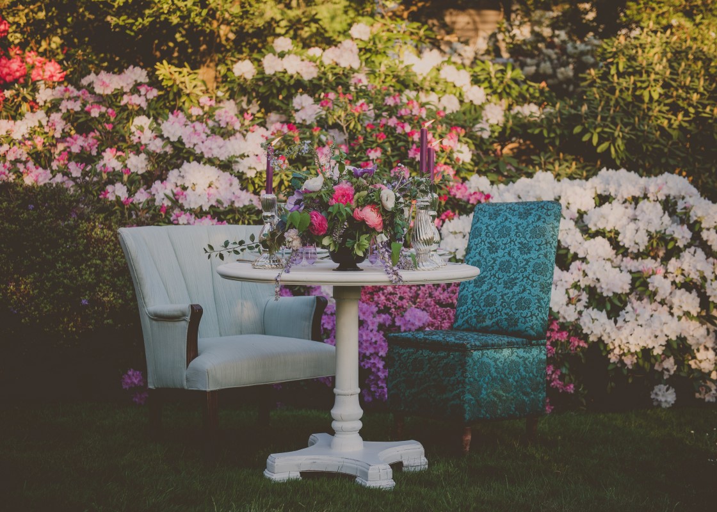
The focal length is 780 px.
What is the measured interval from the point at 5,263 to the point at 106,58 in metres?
3.31

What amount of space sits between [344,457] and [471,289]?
1225 mm

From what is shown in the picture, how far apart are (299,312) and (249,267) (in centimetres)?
82

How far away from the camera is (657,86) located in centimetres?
628

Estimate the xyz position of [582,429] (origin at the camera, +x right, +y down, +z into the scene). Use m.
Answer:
(1.19, 0.92, 4.16)

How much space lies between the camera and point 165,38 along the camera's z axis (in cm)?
711

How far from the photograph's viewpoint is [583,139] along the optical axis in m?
6.02

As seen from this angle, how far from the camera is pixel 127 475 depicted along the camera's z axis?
321cm

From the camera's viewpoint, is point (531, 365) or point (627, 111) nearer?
point (531, 365)

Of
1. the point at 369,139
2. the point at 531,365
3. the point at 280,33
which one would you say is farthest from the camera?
the point at 280,33

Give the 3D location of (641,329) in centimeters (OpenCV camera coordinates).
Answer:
(165, 43, 457)

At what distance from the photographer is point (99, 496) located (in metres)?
2.93

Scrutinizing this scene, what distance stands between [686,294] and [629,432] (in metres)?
1.08

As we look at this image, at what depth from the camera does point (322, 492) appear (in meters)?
3.07

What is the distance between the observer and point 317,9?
7.51 meters

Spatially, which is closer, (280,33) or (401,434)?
(401,434)

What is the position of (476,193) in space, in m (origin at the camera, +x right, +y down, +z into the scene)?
(0.82, -0.43, 5.41)

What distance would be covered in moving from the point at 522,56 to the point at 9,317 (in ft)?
18.4

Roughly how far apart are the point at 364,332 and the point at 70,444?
5.83ft

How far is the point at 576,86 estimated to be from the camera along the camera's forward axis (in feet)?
24.4

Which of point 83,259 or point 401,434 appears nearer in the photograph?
point 401,434

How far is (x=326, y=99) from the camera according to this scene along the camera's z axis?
5.81m

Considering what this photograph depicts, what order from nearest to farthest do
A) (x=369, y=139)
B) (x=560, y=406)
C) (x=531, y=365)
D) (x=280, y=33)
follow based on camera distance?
(x=531, y=365)
(x=560, y=406)
(x=369, y=139)
(x=280, y=33)
